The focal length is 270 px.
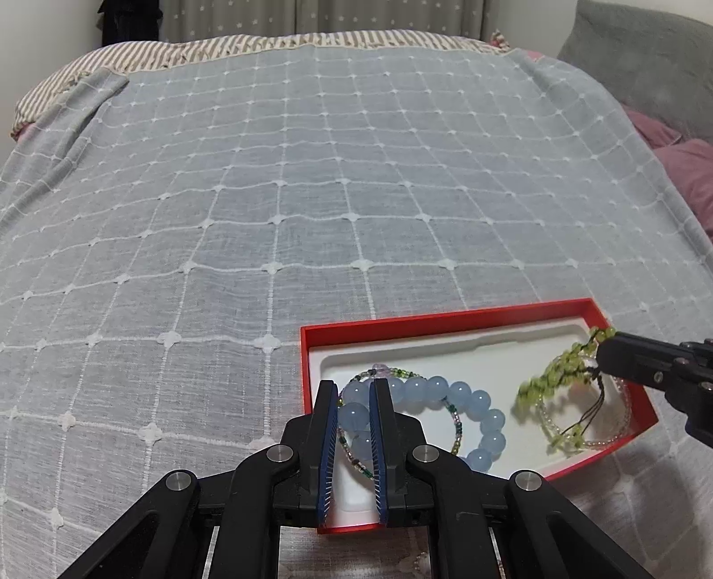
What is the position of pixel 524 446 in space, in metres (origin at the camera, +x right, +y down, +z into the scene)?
(0.079, 0.070, 0.122)

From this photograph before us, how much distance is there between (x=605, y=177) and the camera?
36.8 cm

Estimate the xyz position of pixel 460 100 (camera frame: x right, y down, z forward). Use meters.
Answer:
(0.167, -0.317, 0.418)

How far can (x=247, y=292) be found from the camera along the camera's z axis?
8.07 inches

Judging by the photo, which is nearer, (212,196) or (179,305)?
(179,305)

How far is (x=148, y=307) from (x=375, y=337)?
160mm

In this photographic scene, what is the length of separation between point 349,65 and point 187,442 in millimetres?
568

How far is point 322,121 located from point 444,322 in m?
0.346

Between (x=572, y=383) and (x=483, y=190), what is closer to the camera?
(x=572, y=383)

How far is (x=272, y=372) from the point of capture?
167mm

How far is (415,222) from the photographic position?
0.878 ft

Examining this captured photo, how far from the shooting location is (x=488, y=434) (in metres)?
0.127

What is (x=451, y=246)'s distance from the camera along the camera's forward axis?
0.252 metres

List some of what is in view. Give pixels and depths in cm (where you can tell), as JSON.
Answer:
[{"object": "red box", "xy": [445, 317], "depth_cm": 15.1}, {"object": "clear bead bracelet", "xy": [592, 442]}, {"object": "thin multicoloured bead strand", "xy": [458, 427]}, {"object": "pale blue bead bracelet", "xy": [468, 396]}]

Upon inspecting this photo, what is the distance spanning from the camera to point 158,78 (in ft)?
1.397

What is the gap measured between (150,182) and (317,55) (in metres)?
0.384

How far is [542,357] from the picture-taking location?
0.149 metres
